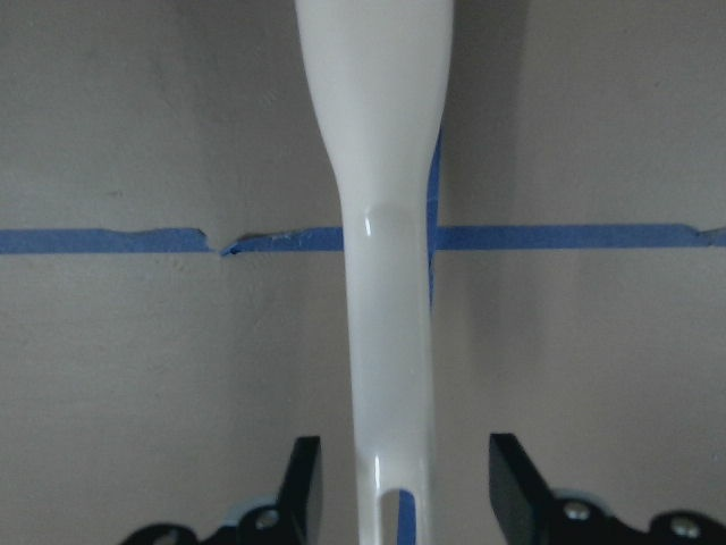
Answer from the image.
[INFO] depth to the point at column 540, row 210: 200 millimetres.
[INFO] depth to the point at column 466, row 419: 241 millimetres.
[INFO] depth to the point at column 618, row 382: 234 millimetres.
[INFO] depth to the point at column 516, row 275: 211 millimetres.
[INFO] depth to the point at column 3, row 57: 174 millimetres.
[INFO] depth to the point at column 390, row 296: 142 millimetres.
